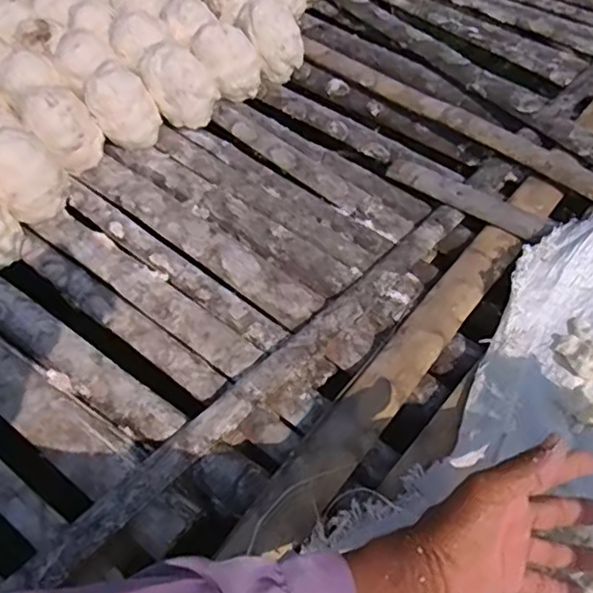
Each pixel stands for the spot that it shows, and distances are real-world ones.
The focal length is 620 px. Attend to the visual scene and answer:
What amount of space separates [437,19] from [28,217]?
0.69 m

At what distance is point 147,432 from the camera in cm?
59.2

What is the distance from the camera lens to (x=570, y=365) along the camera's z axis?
23.27 inches

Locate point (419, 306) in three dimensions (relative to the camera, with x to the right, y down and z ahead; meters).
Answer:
(0.132, 0.010, 0.661)

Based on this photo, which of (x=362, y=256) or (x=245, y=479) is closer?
(x=245, y=479)

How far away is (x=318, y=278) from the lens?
705 millimetres

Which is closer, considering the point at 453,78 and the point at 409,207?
the point at 409,207

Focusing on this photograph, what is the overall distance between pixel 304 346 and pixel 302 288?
8.8cm

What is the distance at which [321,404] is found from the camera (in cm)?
61.3

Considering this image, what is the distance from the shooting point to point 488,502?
376mm

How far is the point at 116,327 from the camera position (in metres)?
0.68

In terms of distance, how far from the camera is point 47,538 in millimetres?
539

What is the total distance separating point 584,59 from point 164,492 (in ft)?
2.71

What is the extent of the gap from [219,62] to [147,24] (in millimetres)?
111

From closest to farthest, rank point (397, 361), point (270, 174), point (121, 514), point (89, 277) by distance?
point (121, 514) → point (397, 361) → point (89, 277) → point (270, 174)

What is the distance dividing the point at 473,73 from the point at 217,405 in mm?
588

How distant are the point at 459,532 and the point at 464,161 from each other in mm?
560

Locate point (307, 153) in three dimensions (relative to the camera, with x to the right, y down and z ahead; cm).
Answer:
(1.4, -19.0, 81.7)

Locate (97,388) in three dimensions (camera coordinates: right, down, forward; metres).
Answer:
(-0.197, 0.090, 0.621)

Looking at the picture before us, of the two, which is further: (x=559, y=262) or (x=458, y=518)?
(x=559, y=262)

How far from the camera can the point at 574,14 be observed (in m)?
0.95

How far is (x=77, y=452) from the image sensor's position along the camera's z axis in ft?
1.90

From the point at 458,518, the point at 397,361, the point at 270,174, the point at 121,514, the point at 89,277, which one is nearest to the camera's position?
the point at 458,518
